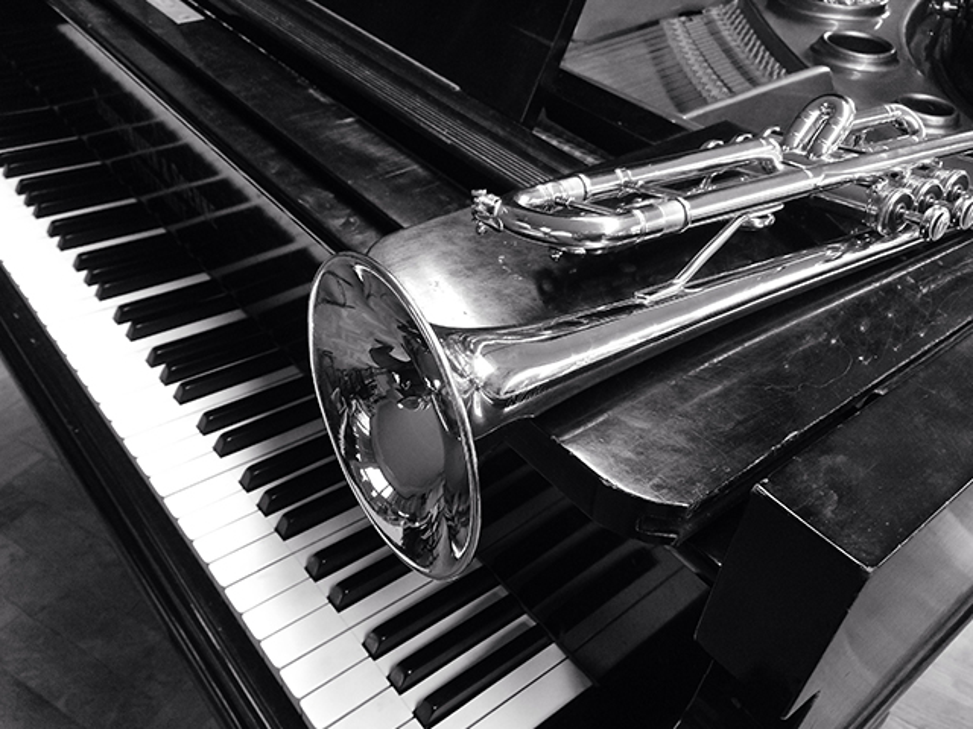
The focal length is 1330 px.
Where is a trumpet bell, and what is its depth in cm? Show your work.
Pixel: (394, 415)
Edge pixels: (339, 257), (452, 576)
Span in the image = sqrt((452 - 339)^2 + (576 - 257)^2) = 338 px
Real span: about 12.9 cm
Depth = focal length * real span / span in the image = 1330 * 12.9 / 338 = 50.8 cm
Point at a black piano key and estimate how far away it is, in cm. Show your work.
Pixel: (424, 609)
Edge pixels: (365, 637), (496, 579)
Span in the image = sqrt((496 - 365)^2 + (637 - 579)^2) = 143 px
Real span: about 6.3 cm
Depth = focal length * real span / span in the image = 1330 * 6.3 / 143 = 58.6 cm
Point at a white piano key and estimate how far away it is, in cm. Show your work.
Pixel: (172, 409)
Edge pixels: (111, 421), (294, 374)
Span in the image = sqrt((294 - 111)^2 + (421 - 374)^2) = 189 px
Real span: about 9.4 cm
Depth = focal length * real span / span in the image = 1330 * 9.4 / 189 = 66.1 cm
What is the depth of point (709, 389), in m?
0.479
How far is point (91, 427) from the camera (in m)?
0.683
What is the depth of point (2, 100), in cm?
88.9
